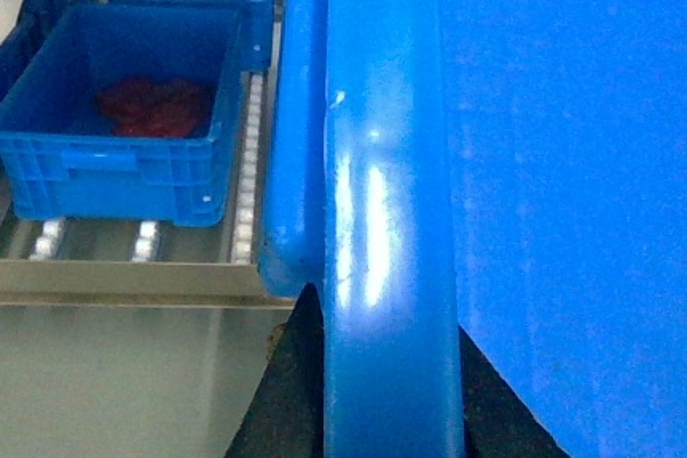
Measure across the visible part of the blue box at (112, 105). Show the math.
Actual size ≈ 33.2 cm
Opposite edges: (3, 101), (239, 111)
Apparent size = sqrt((239 - 3)^2 + (111 - 101)^2) = 236 px
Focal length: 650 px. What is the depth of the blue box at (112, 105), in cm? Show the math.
Distance from the camera = focal length * actual size / apparent size = 650 * 33.2 / 236 = 91.4 cm
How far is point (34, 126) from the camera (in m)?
0.948
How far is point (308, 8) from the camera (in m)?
0.104
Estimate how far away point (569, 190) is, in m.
0.252
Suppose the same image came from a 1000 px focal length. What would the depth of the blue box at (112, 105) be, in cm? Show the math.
Distance from the camera = focal length * actual size / apparent size = 1000 * 33.2 / 236 = 140.7 cm
